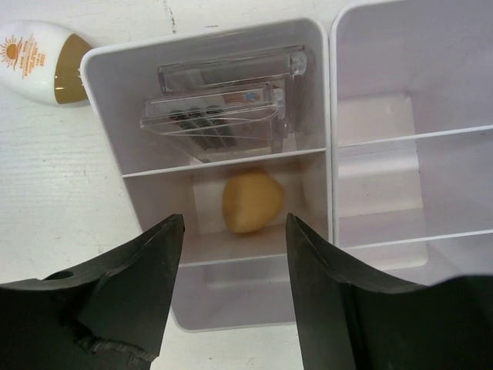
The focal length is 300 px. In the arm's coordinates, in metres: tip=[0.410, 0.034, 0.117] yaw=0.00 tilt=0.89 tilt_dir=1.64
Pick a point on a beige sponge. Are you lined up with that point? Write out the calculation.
Beige sponge: pixel (252, 200)
Where the gripper would land if it went straight down: (246, 212)
Offset right in the picture ≈ 0.004 m
Offset up in the picture ≈ 0.008 m
Picture right, in the arm's axes = (cos(yaw), sin(yaw)) = (cos(0.00), sin(0.00)) = (1.000, 0.000)
Picture up, in the arm's axes = (-sin(yaw), cos(yaw)) = (0.000, 1.000)
Move = offset right * picture right + offset up * picture up = 0.004 * (1.000, 0.000) + 0.008 * (0.000, 1.000) = (0.004, 0.008) m
Goal = tip + move = (0.410, 0.034) + (0.004, 0.008) = (0.414, 0.042) m
Length of the move = sqrt(0.004^2 + 0.008^2) = 0.009 m
Lined up (within 0.02 m)? 0.009 < 0.02, so yes
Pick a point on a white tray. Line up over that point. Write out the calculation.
White tray: pixel (331, 92)
Where the gripper would land if it went straight down: (246, 212)
Offset right in the picture ≈ 0.042 m
Offset up in the picture ≈ 0.053 m
Picture right, in the arm's axes = (cos(yaw), sin(yaw)) = (cos(0.00), sin(0.00)) = (1.000, 0.000)
Picture up, in the arm's axes = (-sin(yaw), cos(yaw)) = (0.000, 1.000)
Move = offset right * picture right + offset up * picture up = 0.042 * (1.000, 0.000) + 0.053 * (0.000, 1.000) = (0.042, 0.053) m
Goal = tip + move = (0.410, 0.034) + (0.042, 0.053) = (0.452, 0.087) m
Length of the move = sqrt(0.042^2 + 0.053^2) = 0.068 m
Lined up before the move (within 0.02 m)? 0.068 >= 0.02, so no
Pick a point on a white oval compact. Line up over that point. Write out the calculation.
White oval compact: pixel (42, 52)
Where the gripper would land if it went straight down: (246, 212)
Offset right in the picture ≈ -0.157 m
Offset up in the picture ≈ 0.120 m
Picture right, in the arm's axes = (cos(yaw), sin(yaw)) = (cos(0.00), sin(0.00)) = (1.000, 0.000)
Picture up, in the arm's axes = (-sin(yaw), cos(yaw)) = (0.000, 1.000)
Move = offset right * picture right + offset up * picture up = -0.157 * (1.000, 0.000) + 0.120 * (0.000, 1.000) = (-0.157, 0.120) m
Goal = tip + move = (0.410, 0.034) + (-0.157, 0.120) = (0.253, 0.154) m
Length of the move = sqrt((-0.157)^2 + 0.120^2) = 0.198 m
Lined up before the move (within 0.02 m)? 0.198 >= 0.02, so no
